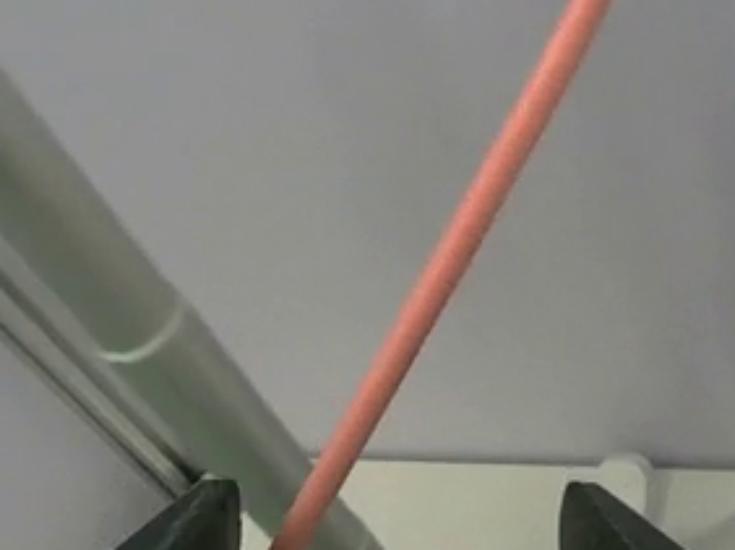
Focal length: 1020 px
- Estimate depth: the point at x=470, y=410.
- 574 millimetres
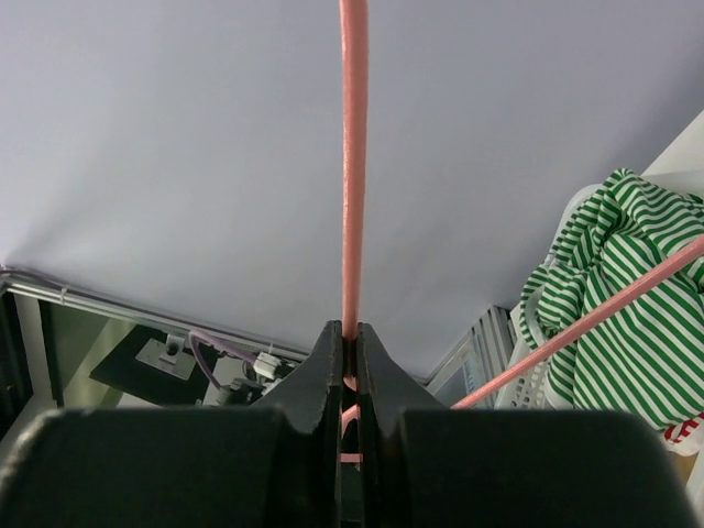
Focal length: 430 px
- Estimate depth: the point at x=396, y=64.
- 545 millimetres
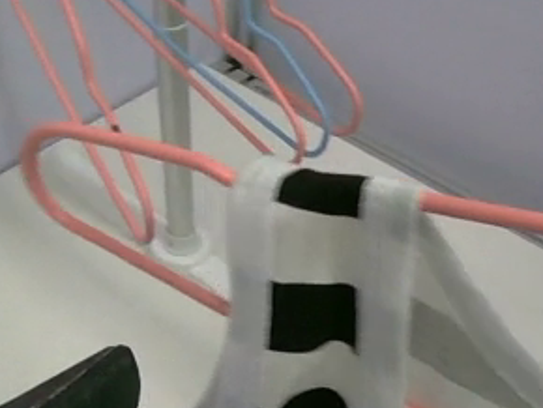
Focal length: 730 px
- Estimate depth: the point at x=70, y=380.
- 125 millimetres
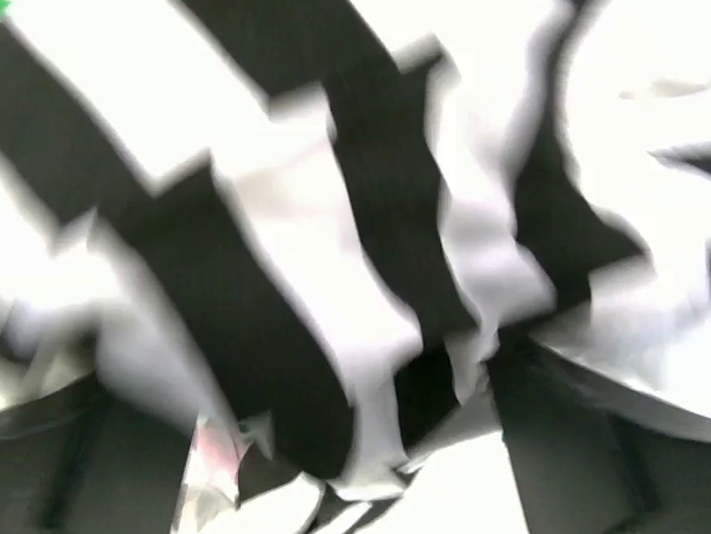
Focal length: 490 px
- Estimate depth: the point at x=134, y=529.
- 98 millimetres
